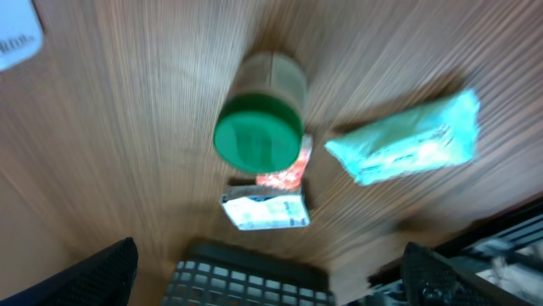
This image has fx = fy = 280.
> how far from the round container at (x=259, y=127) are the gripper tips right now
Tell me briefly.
Looks like 0.108m.
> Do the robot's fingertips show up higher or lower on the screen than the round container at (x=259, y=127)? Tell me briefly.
In the frame, the robot's fingertips appear lower than the round container at (x=259, y=127).
